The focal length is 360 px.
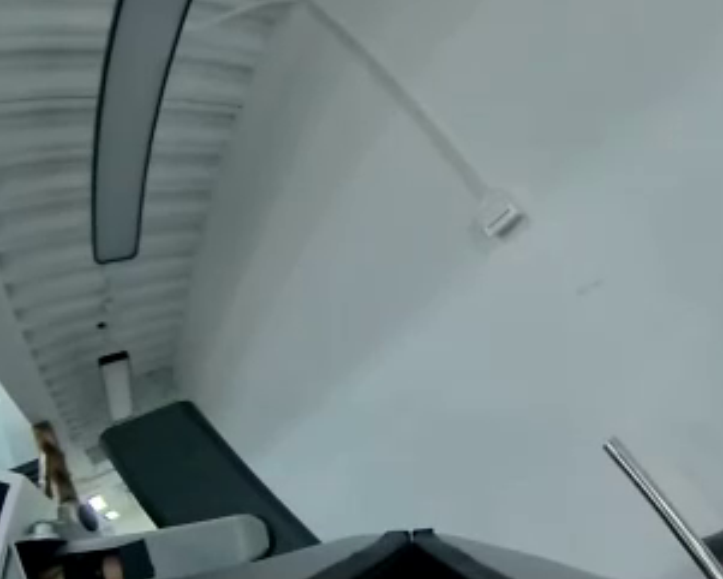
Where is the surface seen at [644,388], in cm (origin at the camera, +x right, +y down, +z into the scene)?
(60.8, 19.9, 61.6)

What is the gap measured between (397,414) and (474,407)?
12.61 inches

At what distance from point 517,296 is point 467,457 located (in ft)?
1.749

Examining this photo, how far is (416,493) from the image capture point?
3.877ft

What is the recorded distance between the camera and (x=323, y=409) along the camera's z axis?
59.70 inches

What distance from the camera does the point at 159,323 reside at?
8.578 ft

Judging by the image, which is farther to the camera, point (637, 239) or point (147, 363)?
point (147, 363)

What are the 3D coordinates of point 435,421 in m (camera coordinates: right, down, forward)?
(0.230, 0.415, 1.066)

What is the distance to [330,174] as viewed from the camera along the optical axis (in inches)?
48.63

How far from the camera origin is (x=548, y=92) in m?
0.692

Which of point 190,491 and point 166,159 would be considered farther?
point 166,159

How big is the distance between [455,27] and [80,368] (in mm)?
3050

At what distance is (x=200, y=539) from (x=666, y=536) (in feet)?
3.395

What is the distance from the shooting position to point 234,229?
5.955ft

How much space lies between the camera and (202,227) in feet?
6.933

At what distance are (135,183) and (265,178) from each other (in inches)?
20.30

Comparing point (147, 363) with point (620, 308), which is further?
point (147, 363)

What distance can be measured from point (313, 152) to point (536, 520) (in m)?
1.409

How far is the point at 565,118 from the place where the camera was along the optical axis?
67.6cm

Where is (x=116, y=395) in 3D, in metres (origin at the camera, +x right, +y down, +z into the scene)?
(-1.809, 0.712, 2.353)

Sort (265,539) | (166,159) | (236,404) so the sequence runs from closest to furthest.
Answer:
(265,539) < (166,159) < (236,404)

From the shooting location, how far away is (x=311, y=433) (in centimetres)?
162.7

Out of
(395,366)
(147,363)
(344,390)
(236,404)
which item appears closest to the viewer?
(395,366)
